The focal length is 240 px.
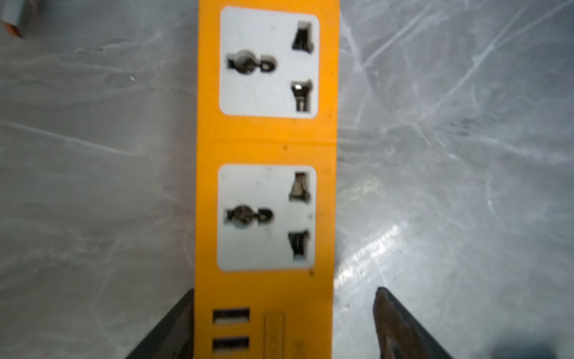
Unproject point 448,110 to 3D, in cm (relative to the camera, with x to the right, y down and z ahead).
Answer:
(8.4, -3.4, 12.2)

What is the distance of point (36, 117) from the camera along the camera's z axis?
10.2cm

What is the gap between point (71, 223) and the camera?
0.106m

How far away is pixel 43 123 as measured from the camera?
0.102 metres

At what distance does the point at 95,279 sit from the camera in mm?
109

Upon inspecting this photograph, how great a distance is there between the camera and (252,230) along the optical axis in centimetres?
8.3

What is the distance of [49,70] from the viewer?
101 mm

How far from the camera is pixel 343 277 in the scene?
0.399 feet

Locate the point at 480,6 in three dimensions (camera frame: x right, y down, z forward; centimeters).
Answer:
(10.2, -8.5, 12.0)

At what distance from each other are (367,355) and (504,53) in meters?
0.165

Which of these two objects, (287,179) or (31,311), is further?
(31,311)

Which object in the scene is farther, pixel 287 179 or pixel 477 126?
pixel 477 126

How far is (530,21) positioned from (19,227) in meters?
0.266

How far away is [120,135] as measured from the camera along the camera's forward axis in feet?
0.347

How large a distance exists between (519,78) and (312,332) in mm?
159

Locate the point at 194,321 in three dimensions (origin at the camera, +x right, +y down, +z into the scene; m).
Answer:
(-0.032, 0.045, 0.085)

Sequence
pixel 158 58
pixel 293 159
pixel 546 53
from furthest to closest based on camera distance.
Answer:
pixel 546 53 > pixel 158 58 > pixel 293 159

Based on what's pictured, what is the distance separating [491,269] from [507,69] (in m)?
0.101

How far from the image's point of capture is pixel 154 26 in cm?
10.4

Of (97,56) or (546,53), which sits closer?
(97,56)

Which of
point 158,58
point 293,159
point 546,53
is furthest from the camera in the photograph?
point 546,53

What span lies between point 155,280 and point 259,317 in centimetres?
5.7
